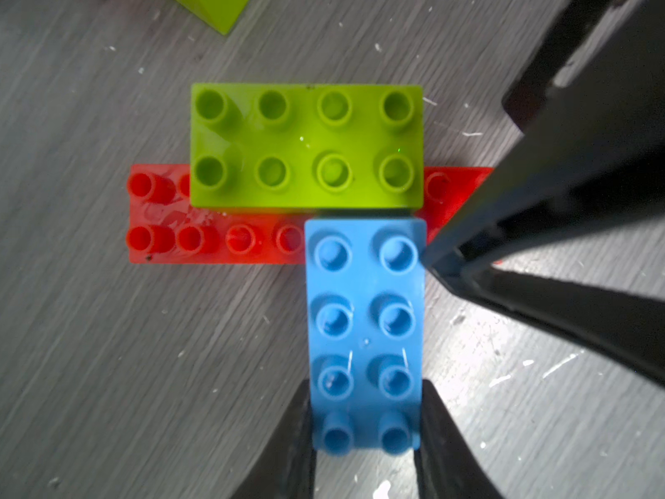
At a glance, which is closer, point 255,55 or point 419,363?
point 419,363

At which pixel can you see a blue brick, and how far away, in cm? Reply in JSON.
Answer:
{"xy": [365, 320], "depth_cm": 7.6}

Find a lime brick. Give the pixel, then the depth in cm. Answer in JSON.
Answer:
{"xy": [307, 144], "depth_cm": 7.4}

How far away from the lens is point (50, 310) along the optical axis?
0.406 ft

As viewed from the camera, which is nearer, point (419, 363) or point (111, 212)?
point (419, 363)

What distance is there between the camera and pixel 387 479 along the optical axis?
113mm

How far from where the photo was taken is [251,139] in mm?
76

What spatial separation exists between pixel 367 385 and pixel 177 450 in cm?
9.2

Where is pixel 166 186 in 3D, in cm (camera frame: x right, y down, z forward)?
(-5.2, -1.9, 9.5)

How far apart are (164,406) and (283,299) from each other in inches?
2.41

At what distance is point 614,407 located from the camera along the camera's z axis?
4.14 inches

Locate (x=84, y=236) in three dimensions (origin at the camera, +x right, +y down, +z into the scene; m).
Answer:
(-0.098, -0.005, 0.122)

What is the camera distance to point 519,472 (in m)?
0.109

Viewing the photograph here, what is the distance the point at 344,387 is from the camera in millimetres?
77

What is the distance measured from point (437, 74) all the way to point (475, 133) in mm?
28

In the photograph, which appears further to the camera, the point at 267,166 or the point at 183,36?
the point at 183,36

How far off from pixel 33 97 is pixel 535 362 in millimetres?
227

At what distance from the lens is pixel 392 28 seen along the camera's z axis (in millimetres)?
110

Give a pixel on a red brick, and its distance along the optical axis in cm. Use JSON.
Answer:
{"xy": [214, 247], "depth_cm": 9.5}

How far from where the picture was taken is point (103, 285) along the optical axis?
0.122m
